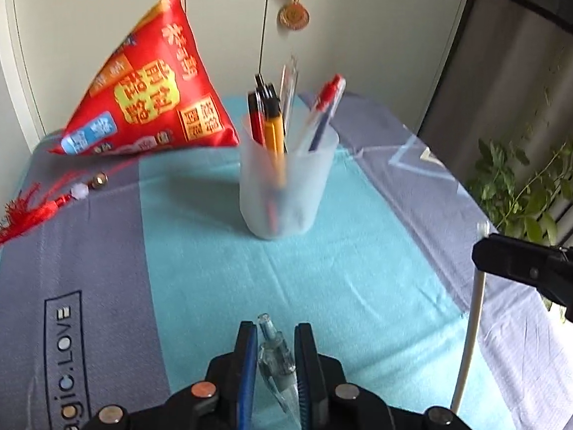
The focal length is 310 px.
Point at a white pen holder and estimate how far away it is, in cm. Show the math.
Position in the image: (279, 205)
Endpoints: (239, 177), (326, 179)
Apparent span = sqrt((326 - 239)**2 + (179 - 177)**2) = 87 px
Physical span ~ 6.9 cm
Distance = focal length * physical span / apparent span = 310 * 6.9 / 87 = 24.6 cm
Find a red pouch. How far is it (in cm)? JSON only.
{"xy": [152, 97], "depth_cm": 25.2}
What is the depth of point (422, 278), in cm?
26.6
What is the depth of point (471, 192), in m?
0.519
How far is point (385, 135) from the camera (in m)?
0.410
